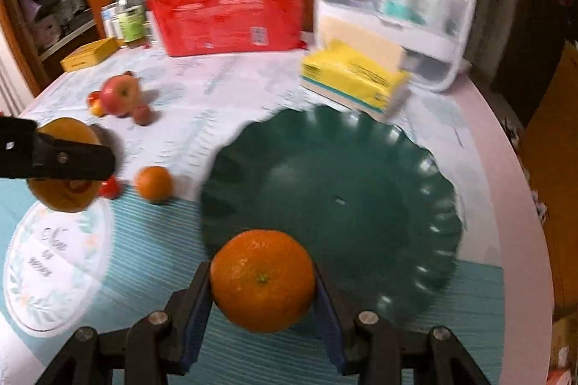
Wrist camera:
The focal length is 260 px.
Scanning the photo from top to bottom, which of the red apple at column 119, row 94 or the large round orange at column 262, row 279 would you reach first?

the red apple

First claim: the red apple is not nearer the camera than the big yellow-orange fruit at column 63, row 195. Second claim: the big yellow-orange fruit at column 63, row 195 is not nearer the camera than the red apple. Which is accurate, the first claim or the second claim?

the first claim

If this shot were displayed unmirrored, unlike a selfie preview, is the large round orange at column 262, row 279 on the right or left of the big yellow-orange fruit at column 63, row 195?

right

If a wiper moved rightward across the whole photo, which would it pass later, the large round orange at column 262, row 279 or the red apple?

the large round orange

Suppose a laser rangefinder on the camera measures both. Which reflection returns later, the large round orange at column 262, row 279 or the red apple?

the red apple

